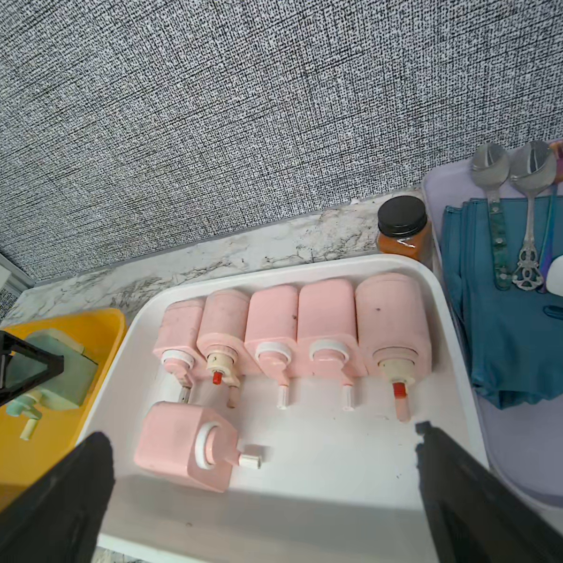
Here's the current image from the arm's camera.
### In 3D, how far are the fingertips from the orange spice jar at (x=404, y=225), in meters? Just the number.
0.254

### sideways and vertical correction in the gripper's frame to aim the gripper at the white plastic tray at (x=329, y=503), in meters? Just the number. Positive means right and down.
+0.055, +0.195

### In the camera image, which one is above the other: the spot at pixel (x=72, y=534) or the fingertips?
the fingertips

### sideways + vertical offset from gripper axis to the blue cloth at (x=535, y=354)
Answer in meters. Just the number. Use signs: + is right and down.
+0.214, +0.077

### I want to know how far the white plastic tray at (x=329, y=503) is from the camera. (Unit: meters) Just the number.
0.268

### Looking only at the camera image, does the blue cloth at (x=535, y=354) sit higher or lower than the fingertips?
higher

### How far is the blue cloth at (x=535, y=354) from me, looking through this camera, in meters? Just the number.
0.248

